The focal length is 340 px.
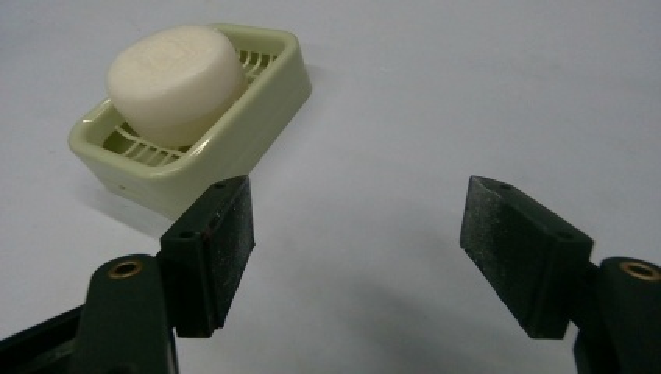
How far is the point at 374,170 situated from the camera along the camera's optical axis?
0.557ft

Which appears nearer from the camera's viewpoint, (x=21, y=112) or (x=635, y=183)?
(x=635, y=183)

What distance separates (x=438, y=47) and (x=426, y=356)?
0.189 m

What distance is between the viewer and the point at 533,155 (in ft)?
0.530

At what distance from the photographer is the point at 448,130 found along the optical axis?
0.587 feet

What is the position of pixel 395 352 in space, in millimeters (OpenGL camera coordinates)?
(23, -59, -119)

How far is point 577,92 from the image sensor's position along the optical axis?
182 millimetres

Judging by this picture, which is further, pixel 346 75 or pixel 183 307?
pixel 346 75

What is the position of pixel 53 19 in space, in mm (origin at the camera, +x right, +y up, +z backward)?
(-289, 175, -353)

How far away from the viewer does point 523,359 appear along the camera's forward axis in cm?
11.3

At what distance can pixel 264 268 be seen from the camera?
0.146m

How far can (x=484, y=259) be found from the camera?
3.57 inches

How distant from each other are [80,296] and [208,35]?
136 mm

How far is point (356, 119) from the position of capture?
19.4 cm

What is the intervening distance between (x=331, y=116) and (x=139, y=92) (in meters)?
0.098

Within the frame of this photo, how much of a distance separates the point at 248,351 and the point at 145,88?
12.1cm

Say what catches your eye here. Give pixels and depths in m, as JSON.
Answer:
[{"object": "dish", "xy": [234, 123], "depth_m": 0.161}, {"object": "soap", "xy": [172, 74], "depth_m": 0.153}]

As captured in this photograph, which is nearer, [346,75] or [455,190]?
[455,190]
